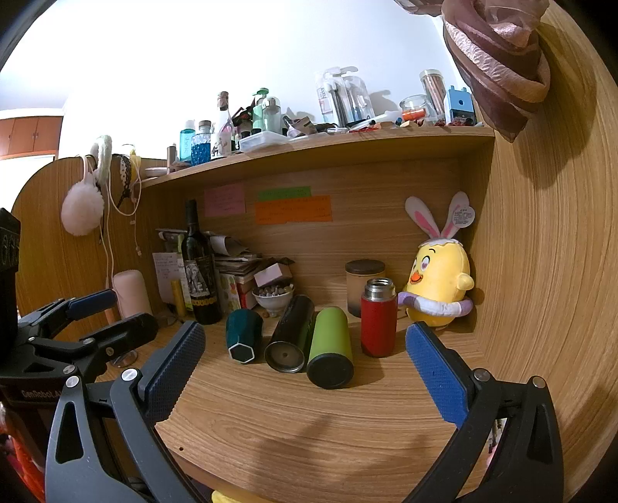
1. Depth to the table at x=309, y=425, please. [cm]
24.1 cm
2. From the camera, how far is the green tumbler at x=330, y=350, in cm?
30.3 cm
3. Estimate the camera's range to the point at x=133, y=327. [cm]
10.6 cm
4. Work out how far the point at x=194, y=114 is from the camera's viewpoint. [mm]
646 mm
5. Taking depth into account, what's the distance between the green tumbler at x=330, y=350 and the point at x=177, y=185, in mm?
536 mm
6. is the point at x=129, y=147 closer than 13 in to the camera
no
